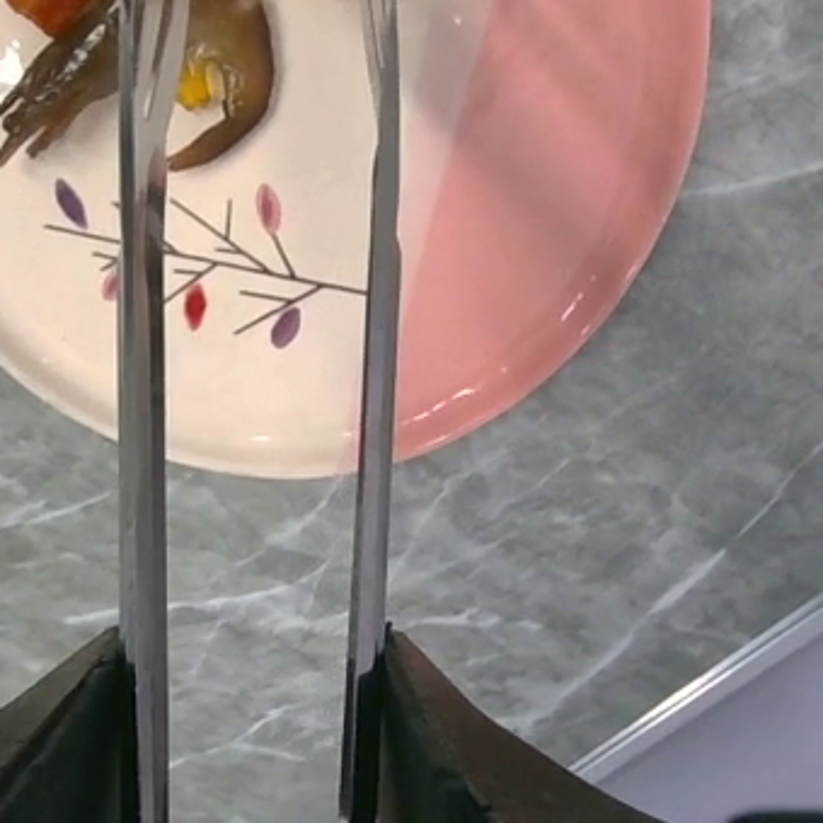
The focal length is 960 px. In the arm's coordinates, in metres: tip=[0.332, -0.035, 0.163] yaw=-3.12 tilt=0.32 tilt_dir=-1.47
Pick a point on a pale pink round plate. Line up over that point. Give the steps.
Pale pink round plate: at (536, 219)
Where the gripper would land: (287, 323)
Gap right in the picture: about 0.067 m
Gap up in the picture: about 0.030 m
Picture right, in the arm's axes = (cos(yaw), sin(yaw)) = (cos(-3.12), sin(-3.12)) = (-1.000, -0.022)
Picture up, in the arm's axes = (-sin(yaw), cos(yaw)) = (0.022, -1.000)
Move = gap right * picture right + gap up * picture up = 0.067 * (-1.000, -0.022) + 0.030 * (0.022, -1.000) = (-0.066, -0.031) m
New position = tip + move = (0.332, -0.035) + (-0.066, -0.031) = (0.266, -0.066) m
Length of the move = sqrt((-0.066)^2 + (-0.031)^2) = 0.073 m
Already lined up (within 0.02 m)? 0.073 >= 0.02, so no
